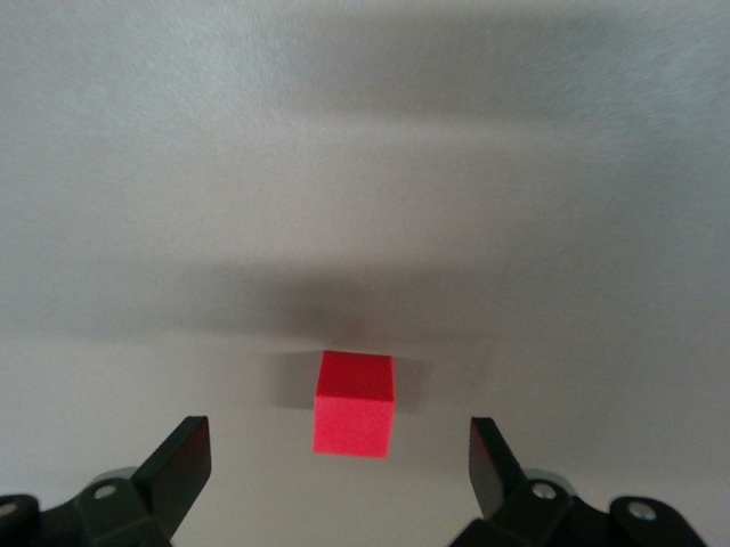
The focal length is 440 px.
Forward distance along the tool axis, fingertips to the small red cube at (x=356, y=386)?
35 millimeters
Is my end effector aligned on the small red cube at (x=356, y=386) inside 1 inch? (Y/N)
Y
